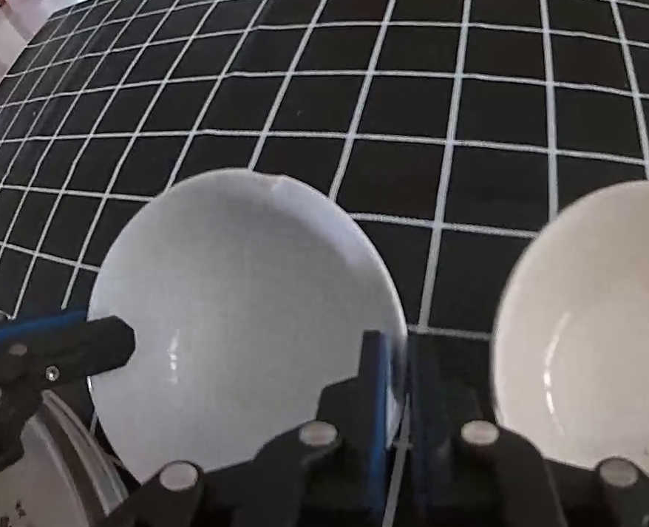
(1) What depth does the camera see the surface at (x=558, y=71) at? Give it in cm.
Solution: ~21.1 centimeters
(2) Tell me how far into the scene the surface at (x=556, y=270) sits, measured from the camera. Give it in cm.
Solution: ~12.5 centimeters
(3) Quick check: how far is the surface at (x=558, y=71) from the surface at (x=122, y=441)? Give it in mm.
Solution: ~272 millimeters
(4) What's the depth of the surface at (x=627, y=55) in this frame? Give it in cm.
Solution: ~20.2 centimeters
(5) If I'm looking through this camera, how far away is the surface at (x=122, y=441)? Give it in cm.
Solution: ~13.7 centimeters
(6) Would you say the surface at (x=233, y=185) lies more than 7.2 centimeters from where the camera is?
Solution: yes
